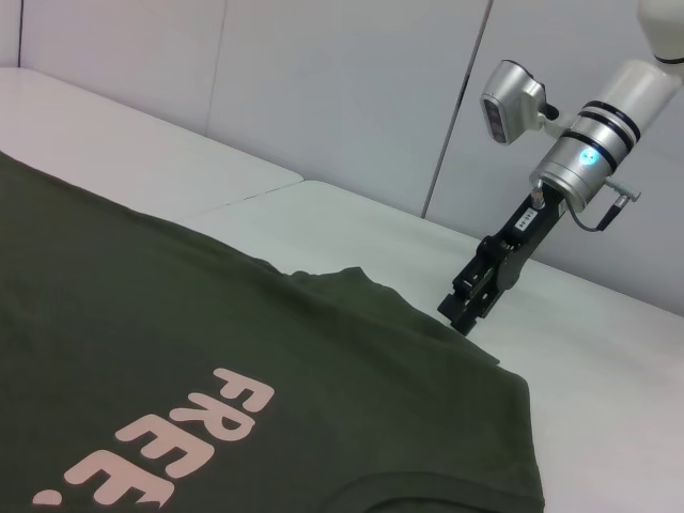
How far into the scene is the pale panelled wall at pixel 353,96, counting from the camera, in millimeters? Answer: Maybe 908 millimeters.
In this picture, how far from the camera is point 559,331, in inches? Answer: Around 26.3 inches.
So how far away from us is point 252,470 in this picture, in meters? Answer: 0.376 meters.
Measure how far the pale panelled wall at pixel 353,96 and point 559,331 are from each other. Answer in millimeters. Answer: About 436 millimeters.
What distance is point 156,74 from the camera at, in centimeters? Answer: Around 102.6 centimeters.
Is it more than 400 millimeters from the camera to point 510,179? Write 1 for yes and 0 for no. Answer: 1
